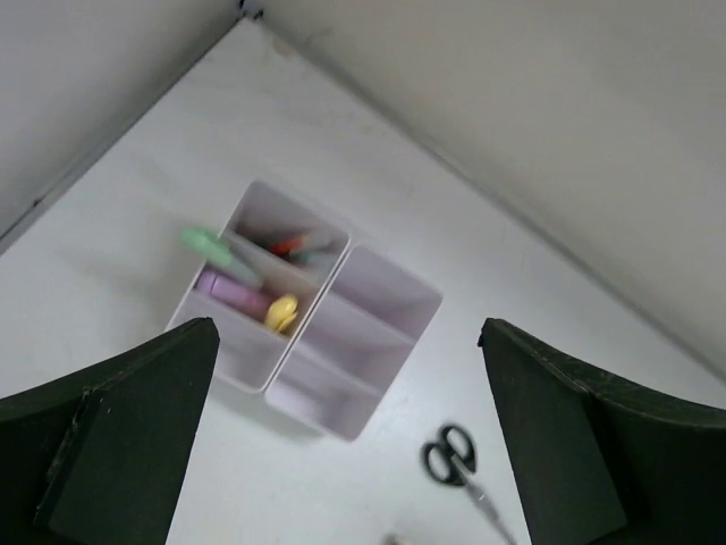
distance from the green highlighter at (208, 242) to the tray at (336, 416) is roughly 9 inches
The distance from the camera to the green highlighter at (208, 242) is 12 inches.
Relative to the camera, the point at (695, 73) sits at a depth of 16 inches.
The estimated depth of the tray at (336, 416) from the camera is 18 inches.
